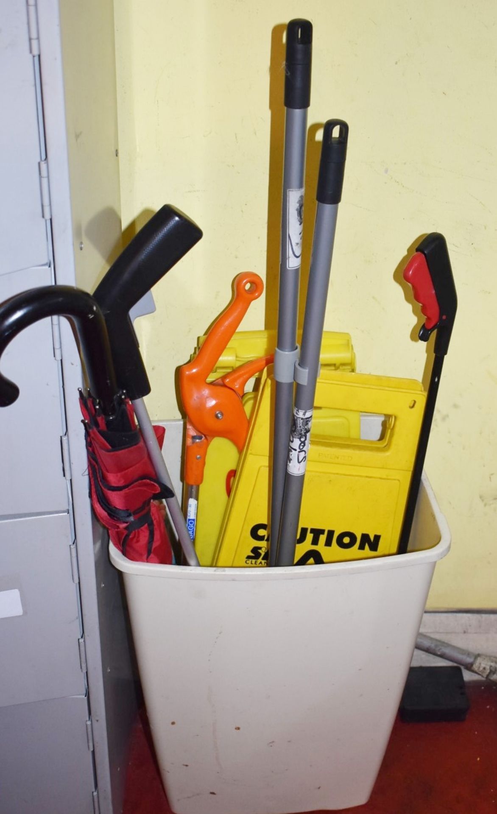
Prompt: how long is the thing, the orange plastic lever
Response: 0.26 m

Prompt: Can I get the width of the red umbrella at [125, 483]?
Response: 0.07 m

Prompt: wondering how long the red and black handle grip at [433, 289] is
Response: 0.14 m

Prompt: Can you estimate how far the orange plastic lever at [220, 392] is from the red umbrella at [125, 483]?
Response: 0.20 m

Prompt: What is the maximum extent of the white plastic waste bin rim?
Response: 0.37 m

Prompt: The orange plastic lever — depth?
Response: 1.32 m

